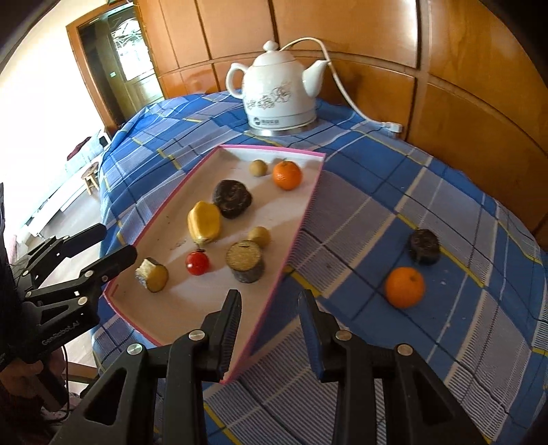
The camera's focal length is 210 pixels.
Depth estimate for the pink-rimmed tray at (162,316), please. Answer in centimeters. A rough figure will do. Tell me briefly.
=> Roughly 20 centimeters.
Need to know the nearer one: the small red tomato at (197,262) or the orange at (404,286). Answer in a sentence.
=> The orange sits closer.
Would the small red tomato at (197,262) make it through a 1.2 centimeters-wide passage?
=> no
